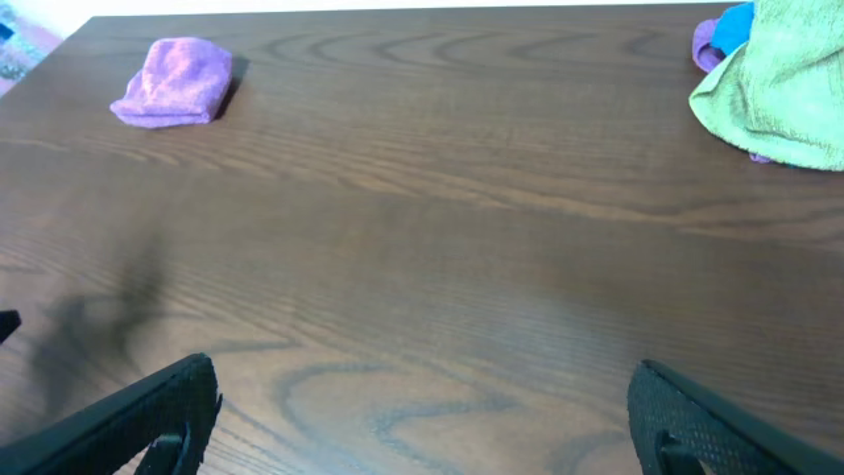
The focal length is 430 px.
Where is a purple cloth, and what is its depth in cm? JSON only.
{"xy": [177, 87], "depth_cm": 59.3}
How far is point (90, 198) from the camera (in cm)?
56.8
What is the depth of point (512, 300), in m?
0.372
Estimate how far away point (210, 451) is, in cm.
35.5
